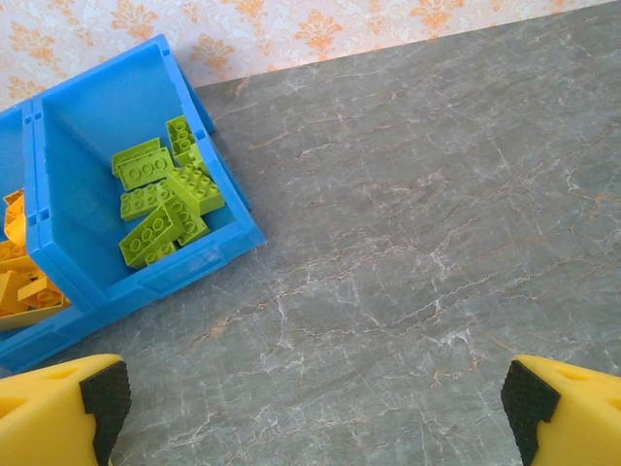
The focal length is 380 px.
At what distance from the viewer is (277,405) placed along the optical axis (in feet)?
1.006

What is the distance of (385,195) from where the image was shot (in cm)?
38.0

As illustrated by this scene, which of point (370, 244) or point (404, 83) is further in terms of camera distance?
point (404, 83)

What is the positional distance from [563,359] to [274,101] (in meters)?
0.404

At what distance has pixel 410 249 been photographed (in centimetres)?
34.7

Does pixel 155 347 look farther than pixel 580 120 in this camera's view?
No

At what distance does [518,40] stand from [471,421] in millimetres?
422

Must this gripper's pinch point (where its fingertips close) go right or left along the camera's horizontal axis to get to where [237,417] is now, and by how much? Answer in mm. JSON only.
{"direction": "left", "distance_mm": 63}

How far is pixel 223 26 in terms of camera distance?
1.523ft

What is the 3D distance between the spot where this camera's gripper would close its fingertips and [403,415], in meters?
0.228

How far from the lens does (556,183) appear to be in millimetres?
349

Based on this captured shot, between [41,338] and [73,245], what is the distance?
8.7 centimetres

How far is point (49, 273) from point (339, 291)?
0.779 feet

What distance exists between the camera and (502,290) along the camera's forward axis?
313mm

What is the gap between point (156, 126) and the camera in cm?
46.3

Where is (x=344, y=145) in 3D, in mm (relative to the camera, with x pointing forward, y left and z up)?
(422, -34, 94)

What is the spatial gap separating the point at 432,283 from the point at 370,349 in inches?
3.06

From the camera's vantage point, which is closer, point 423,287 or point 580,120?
point 423,287

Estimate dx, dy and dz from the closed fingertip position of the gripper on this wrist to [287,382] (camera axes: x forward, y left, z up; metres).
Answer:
(0.220, 0.023, -0.092)

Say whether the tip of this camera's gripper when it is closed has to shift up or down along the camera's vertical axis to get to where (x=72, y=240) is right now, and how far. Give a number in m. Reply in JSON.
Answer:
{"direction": "up", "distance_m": 0.026}

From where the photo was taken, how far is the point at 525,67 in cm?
42.3

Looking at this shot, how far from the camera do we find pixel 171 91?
43.7cm

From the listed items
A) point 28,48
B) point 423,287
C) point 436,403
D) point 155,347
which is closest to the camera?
point 436,403

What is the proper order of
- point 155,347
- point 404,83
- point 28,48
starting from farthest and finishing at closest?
point 28,48
point 404,83
point 155,347

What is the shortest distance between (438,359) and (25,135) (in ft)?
1.408

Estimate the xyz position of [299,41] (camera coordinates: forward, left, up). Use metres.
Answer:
(0.482, 0.019, 0.241)

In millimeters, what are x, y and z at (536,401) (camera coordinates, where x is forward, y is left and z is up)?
(81, -48, -37)
